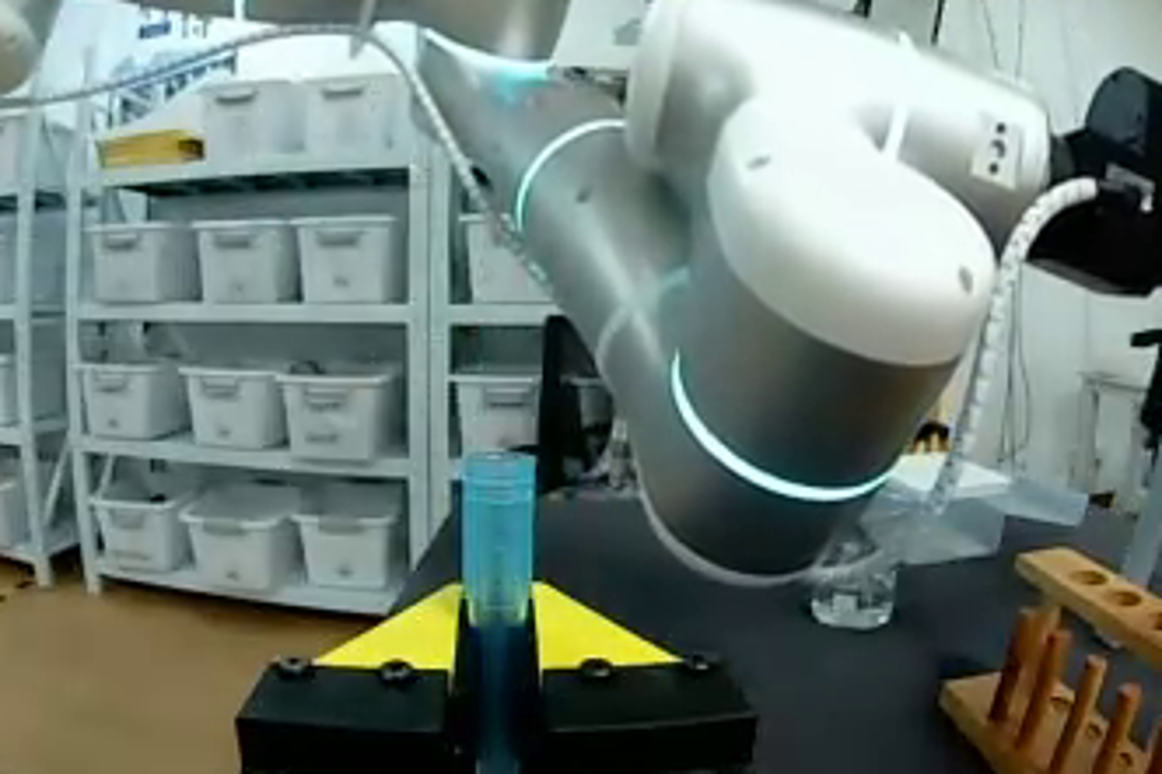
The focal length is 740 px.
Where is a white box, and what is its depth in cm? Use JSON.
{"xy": [351, 257], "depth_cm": 196.4}
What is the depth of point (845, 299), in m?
0.192
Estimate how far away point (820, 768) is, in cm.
27.0
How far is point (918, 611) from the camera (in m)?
0.423
